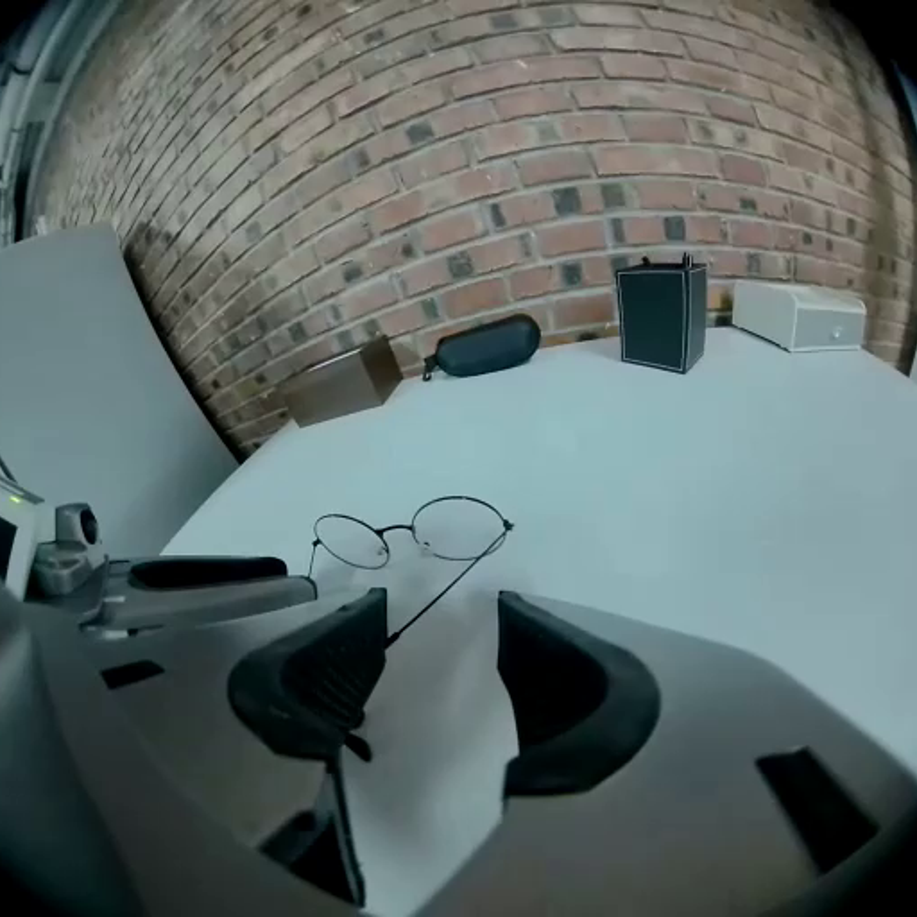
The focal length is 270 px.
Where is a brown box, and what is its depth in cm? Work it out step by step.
Position in the image: (346, 384)
Endpoints: (331, 359), (352, 410)
Size in the image = √((352 - 331)² + (410 - 359)²) = 55 px
Actual size ≈ 9.3 cm
Distance from the camera = focal length × actual size / size in the image = 270 × 9.3 / 55 = 45.7 cm
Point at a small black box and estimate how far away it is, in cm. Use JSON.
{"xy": [659, 298], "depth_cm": 21.6}
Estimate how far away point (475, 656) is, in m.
0.118
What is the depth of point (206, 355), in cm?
57.7
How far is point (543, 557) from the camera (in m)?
0.151
